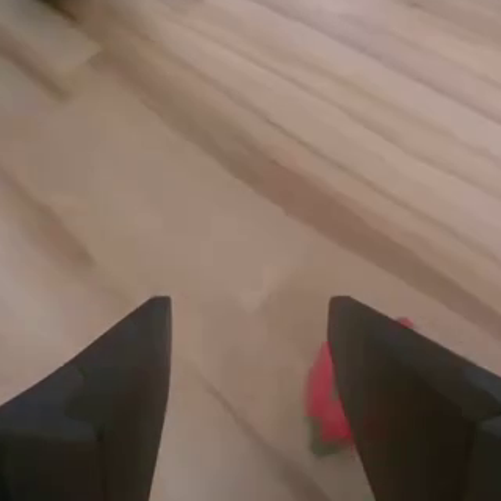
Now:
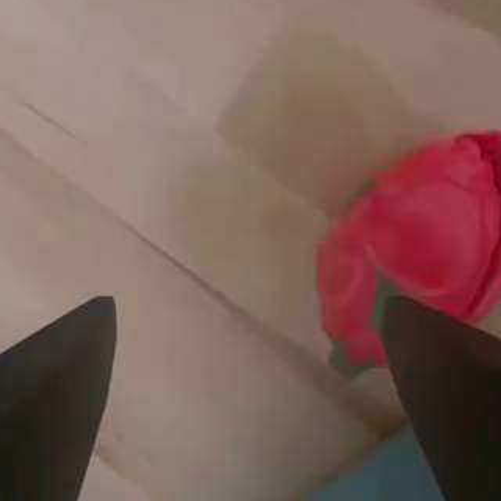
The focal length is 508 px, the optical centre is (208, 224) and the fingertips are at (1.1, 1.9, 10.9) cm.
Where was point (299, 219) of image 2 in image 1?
[295, 363]
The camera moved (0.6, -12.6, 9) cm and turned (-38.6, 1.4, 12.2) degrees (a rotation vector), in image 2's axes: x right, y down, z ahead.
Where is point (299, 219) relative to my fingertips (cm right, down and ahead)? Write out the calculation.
In image 1: (295, 363)
Lens distortion: small
With the camera's turn undone = (295, 363) rotated by (38.6, -1.4, -12.2) degrees = (277, -14)
Disparity in y = -14 - 219 = -233 px
Pixels from centre = -14 - 224 = -238 px
Depth = (focal length * move down - pixels from centre * move ahead) / disparity = (508 * (-12.6) - (-238) * 9) / (-233) = (-6400.8 - (-2142)) / (-233) = -4258.8 / (-233) = 18.3 cm
Right of the camera = (x - centre x) * depth / focal length = (299 - 208) * 18.3 / 508 = 3.3 cm
Down from the camera = (y - centre y) * depth / focal length = (219 - 224) * 18.3 / 508 = -0.2 cm
From the fingertips = (right, down, depth) - fingertips = (3.3, -0.2, 18.3) - (1.1, 1.9, 10.9) = (2.2, -2.1, 7.4) cm
Would the fingertips close on that exact spot? no
